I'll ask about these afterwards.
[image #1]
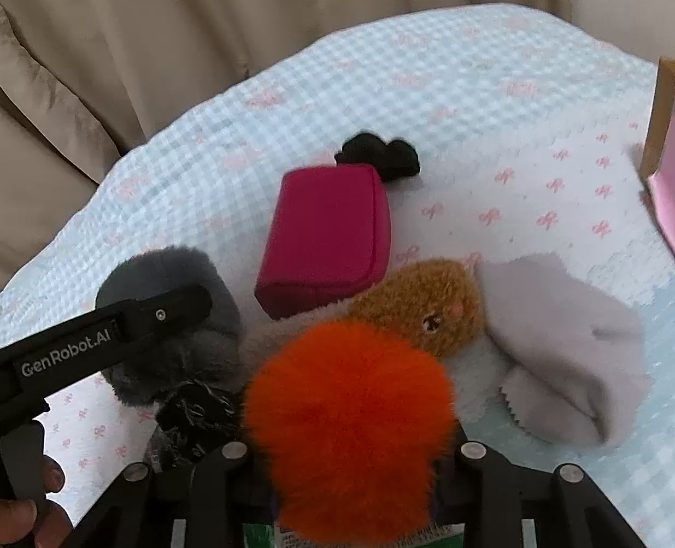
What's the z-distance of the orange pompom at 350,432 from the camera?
Depth: 3.2 inches.

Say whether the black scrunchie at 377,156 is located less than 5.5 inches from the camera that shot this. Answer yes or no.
no

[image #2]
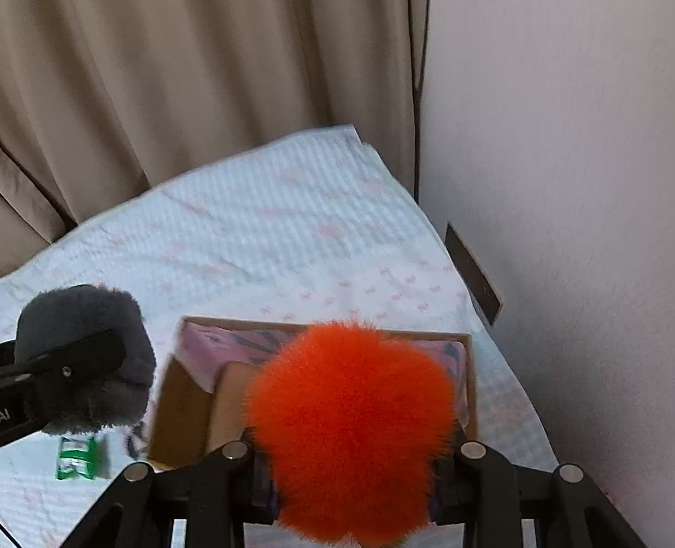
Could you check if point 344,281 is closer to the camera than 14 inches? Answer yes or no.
no

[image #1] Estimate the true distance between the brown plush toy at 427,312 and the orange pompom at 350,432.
It comes to 2.6 inches.

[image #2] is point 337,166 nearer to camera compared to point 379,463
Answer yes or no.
no

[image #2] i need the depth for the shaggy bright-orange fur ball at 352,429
Close to 3.2 inches.

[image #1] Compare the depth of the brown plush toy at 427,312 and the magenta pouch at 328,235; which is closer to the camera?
Looks like the brown plush toy.

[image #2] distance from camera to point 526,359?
Estimated at 21.1 inches.

